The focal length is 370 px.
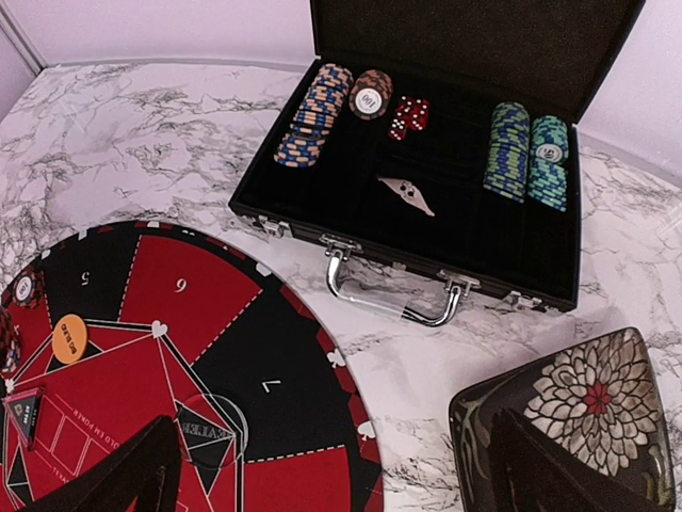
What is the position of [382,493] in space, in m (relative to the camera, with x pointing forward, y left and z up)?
(0.228, -0.037, -0.175)

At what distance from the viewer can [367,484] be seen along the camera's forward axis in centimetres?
23.1

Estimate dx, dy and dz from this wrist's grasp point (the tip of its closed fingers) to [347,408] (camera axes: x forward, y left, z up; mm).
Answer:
(162, -11, -62)

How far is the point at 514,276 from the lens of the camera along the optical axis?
0.255 metres

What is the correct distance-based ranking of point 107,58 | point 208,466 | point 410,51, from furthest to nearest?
point 107,58
point 410,51
point 208,466

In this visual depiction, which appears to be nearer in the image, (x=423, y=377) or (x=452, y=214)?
(x=423, y=377)

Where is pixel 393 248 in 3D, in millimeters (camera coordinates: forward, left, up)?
(276, -47, 4)

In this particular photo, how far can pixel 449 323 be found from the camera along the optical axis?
28.0 cm

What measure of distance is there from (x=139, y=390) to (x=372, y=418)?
7.63 inches

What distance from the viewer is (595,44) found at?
23.9cm

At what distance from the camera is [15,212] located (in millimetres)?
365

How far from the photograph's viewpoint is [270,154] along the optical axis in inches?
12.77

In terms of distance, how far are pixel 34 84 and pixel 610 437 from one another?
3.204 ft

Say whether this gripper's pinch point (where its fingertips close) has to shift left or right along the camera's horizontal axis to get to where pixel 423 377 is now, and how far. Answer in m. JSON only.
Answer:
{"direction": "right", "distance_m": 0.069}

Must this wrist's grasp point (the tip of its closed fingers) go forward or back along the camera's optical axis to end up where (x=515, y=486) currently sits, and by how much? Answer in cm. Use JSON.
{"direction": "back", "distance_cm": 1.7}

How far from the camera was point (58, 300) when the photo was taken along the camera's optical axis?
30.6 centimetres

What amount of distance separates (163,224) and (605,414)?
17.15 inches

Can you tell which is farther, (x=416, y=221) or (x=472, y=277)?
(x=416, y=221)

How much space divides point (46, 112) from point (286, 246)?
1.646 feet

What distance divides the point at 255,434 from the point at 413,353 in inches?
5.39

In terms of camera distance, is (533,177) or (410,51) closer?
(533,177)

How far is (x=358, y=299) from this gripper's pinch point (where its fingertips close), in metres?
0.190

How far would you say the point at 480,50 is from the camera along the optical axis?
11.88 inches

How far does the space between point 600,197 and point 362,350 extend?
0.981ft

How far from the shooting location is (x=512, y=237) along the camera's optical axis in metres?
0.282

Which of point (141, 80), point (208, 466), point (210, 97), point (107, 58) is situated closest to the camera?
point (208, 466)

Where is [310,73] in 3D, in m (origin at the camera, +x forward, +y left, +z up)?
(0.361, 0.023, 0.192)
